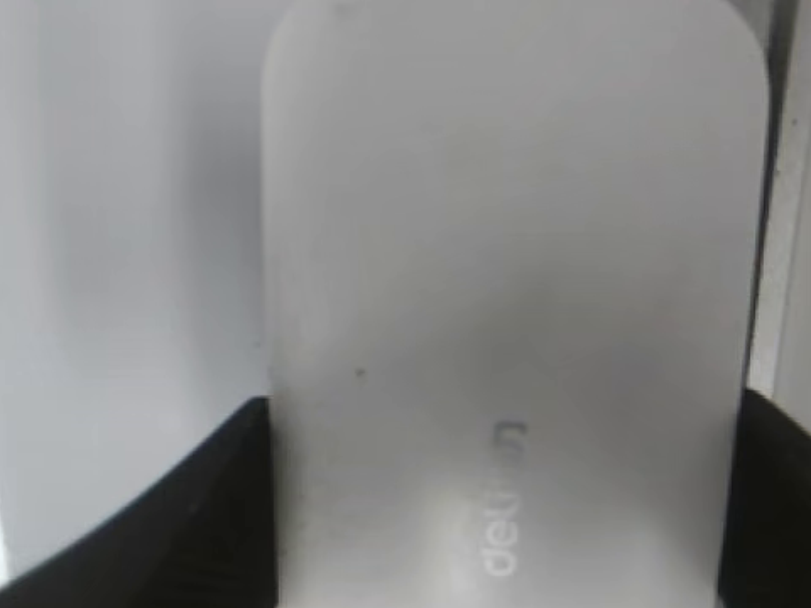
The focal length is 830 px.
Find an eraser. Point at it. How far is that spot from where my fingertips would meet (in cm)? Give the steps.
Where the fingertips would meet: pixel (499, 448), depth ≈ 12.1 cm
Eraser: pixel (512, 308), depth ≈ 10.0 cm
Ahead = object depth - fingertip depth = 10.0 - 12.1 = -2.1 cm
Right of the fingertips ≈ 0.2 cm
Down from the fingertips ≈ -2.1 cm
Total distance = sqrt(ahead^2 + right^2 + down^2) = sqrt((-2.1)^2 + 0.2^2 + (-2.1)^2) = 3.0 cm
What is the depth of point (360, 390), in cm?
10.3
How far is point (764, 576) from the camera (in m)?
0.100
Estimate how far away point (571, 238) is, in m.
0.099
